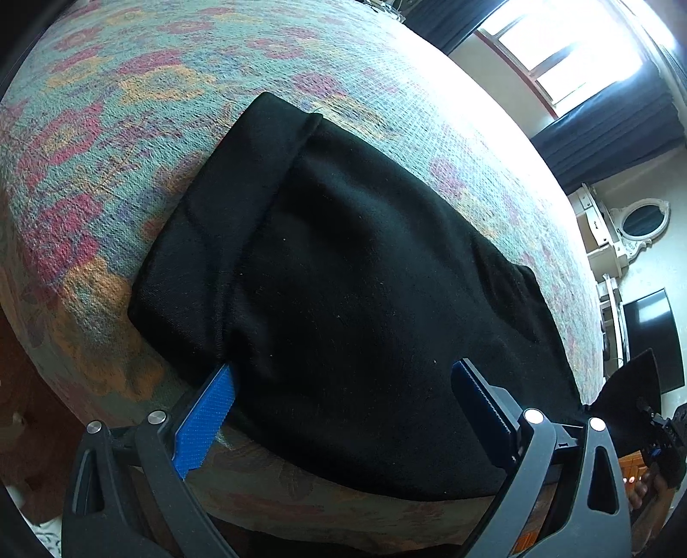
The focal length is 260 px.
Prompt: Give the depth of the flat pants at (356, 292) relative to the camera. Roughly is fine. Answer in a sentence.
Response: Measured from the camera, the flat pants at (356, 292) is 12 cm away.

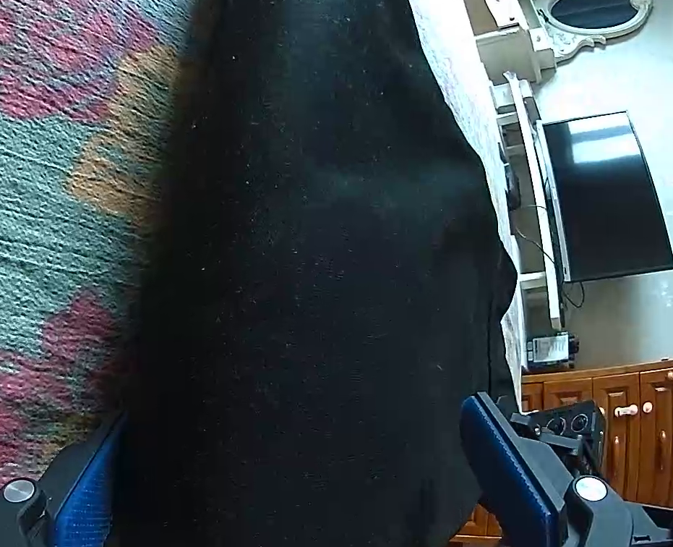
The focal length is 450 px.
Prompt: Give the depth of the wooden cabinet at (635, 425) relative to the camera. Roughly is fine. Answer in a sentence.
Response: Measured from the camera, the wooden cabinet at (635, 425) is 124 cm away.

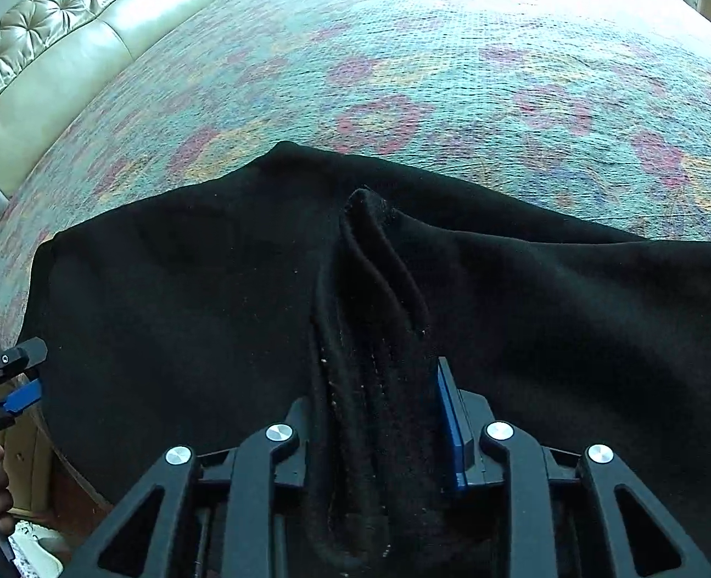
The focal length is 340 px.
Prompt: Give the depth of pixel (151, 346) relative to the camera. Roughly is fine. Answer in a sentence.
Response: Measured from the camera, pixel (151, 346) is 16 cm away.

